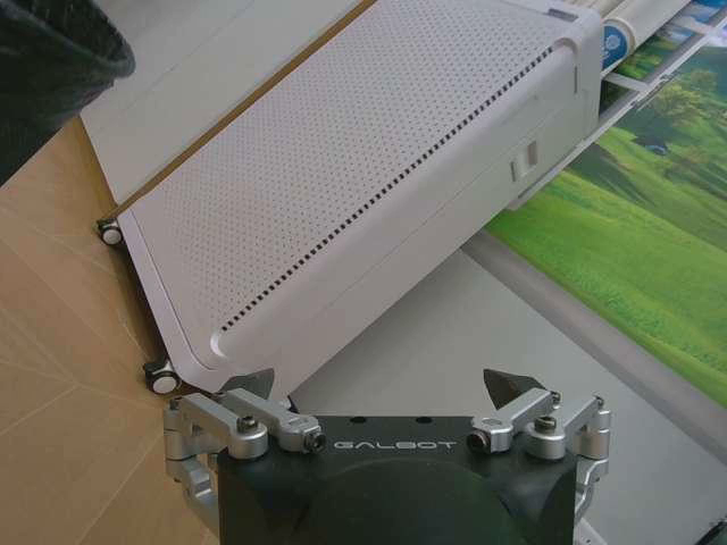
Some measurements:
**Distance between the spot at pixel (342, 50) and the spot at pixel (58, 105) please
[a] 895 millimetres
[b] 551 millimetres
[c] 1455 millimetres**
a

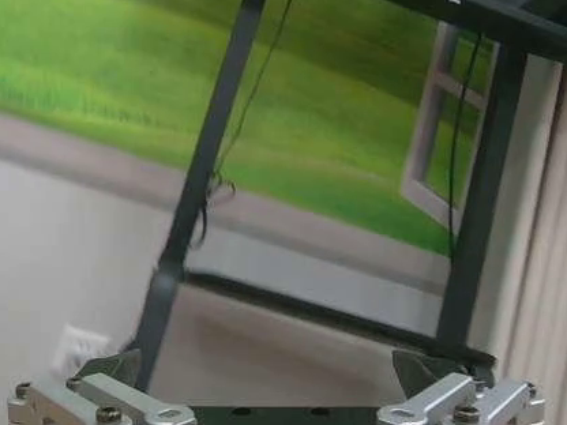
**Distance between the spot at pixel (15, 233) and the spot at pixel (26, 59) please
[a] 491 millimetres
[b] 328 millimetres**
b

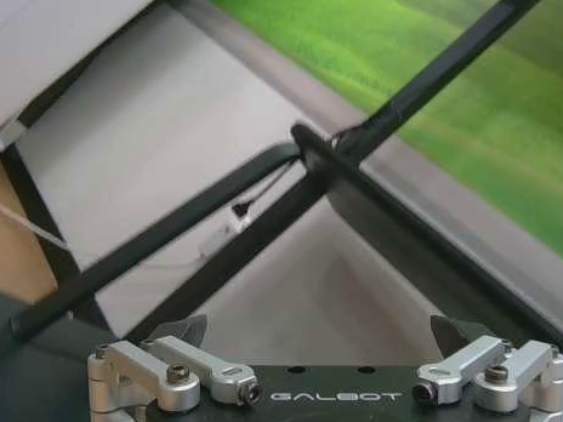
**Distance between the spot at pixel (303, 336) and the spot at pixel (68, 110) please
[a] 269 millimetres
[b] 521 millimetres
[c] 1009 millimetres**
c

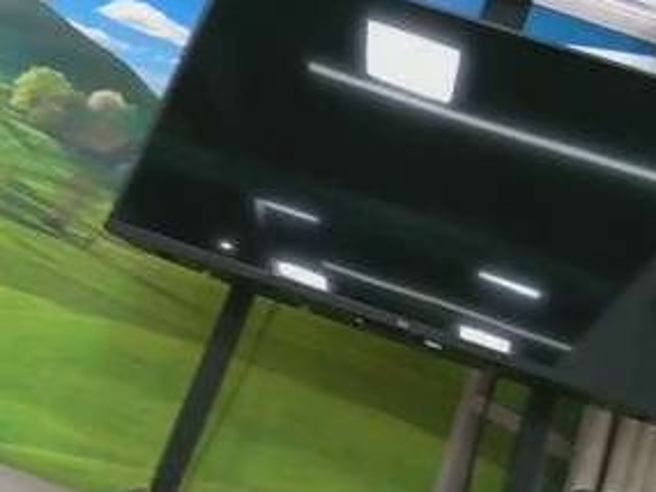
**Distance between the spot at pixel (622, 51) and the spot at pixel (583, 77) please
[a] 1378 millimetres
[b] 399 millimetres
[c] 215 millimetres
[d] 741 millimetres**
b

